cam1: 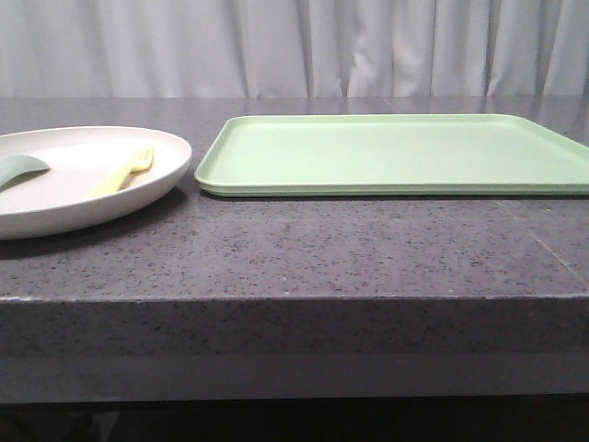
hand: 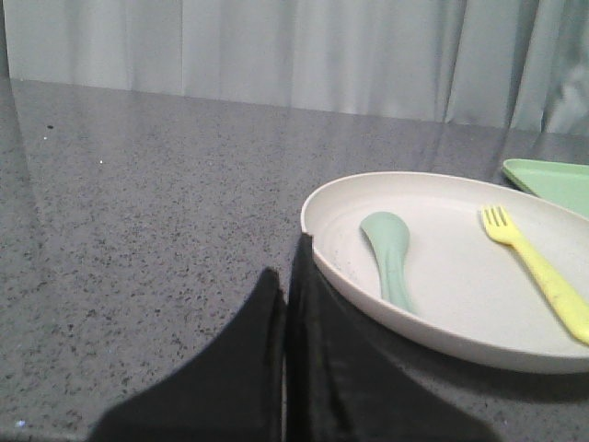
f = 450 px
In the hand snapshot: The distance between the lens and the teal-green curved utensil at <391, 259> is 297 millimetres.
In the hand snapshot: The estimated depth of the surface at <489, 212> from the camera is 382 millimetres.
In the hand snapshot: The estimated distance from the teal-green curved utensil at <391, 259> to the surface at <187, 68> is 567 millimetres.
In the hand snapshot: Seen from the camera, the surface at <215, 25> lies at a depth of 714 millimetres.
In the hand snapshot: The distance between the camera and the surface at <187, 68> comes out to 743 millimetres.
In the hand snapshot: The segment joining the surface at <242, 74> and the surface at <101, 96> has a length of 223 millimetres.
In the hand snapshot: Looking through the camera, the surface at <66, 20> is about 716 millimetres away.
